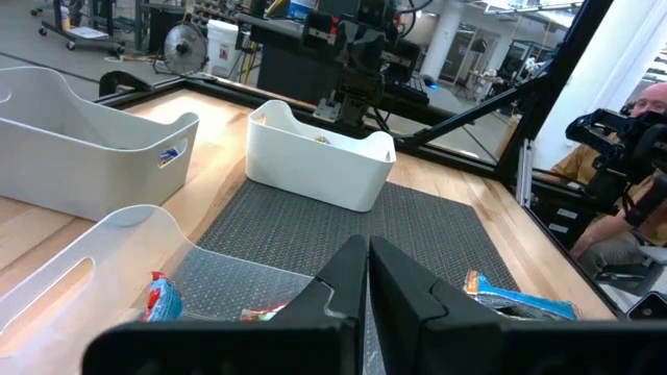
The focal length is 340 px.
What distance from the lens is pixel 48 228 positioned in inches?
11.91

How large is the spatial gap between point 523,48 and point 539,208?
3359mm

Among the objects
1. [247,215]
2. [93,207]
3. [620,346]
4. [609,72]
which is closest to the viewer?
[620,346]

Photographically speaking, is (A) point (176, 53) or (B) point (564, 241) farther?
(A) point (176, 53)

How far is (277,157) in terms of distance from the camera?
450 millimetres

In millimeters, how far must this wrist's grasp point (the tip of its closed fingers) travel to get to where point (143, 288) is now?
226

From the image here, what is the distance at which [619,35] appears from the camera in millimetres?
2930

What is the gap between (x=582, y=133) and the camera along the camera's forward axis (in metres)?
0.81

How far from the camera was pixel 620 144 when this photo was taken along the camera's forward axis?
734 mm

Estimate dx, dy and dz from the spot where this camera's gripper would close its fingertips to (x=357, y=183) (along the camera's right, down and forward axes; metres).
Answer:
(0.019, -0.029, 0.346)

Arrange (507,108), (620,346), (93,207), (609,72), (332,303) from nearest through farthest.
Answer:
(620,346)
(332,303)
(93,207)
(507,108)
(609,72)

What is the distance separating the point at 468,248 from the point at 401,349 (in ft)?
1.49

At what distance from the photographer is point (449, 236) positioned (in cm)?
50.0

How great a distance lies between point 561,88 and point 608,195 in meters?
0.31

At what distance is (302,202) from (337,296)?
40.4 cm

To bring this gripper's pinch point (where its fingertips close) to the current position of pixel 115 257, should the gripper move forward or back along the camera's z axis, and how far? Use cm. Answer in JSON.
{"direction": "forward", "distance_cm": 12.8}

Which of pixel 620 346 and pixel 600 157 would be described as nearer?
pixel 620 346

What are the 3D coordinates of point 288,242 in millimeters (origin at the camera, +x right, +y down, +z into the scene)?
(-55, 58, 385)

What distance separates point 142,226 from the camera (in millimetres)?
258

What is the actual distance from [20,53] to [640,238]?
458.0 cm

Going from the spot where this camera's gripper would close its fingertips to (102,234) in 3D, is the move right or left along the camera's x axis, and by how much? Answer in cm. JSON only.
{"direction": "left", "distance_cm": 17.5}

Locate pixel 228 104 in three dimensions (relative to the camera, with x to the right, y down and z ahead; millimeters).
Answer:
(-228, -184, 714)

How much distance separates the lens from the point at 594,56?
3088 mm

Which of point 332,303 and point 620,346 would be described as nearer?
point 620,346

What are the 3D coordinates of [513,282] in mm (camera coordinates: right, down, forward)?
(232, 120, 439)

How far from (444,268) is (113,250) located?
14.03 inches

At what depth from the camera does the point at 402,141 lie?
0.78 m
